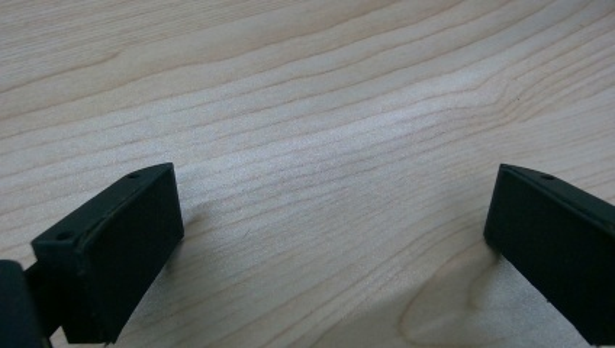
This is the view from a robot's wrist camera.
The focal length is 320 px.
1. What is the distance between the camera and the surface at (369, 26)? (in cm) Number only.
17
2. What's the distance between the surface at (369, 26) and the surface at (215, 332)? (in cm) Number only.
16
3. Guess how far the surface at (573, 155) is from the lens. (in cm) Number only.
14
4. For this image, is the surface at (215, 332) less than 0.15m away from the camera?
yes
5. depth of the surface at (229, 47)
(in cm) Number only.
16
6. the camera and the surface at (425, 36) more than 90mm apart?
yes
